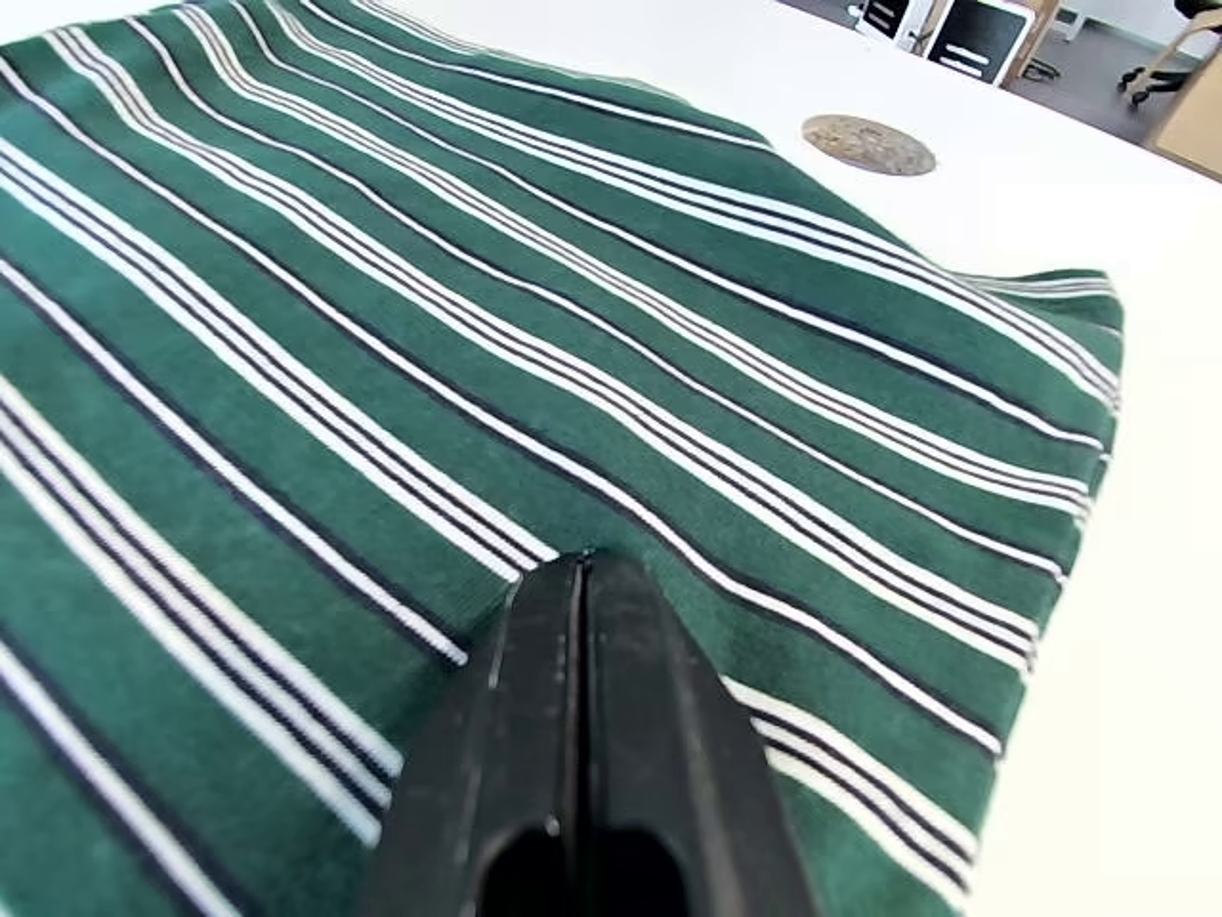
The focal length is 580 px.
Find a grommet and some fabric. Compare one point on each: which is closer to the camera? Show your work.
Grommet: pixel (869, 144), depth ≈ 26.6 cm
Fabric: pixel (287, 381), depth ≈ 11.9 cm
Compare the depths: 11.9 < 26.6
Closer to the camera: fabric
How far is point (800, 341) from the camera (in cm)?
13.9
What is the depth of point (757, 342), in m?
0.140
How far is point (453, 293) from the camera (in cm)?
13.9
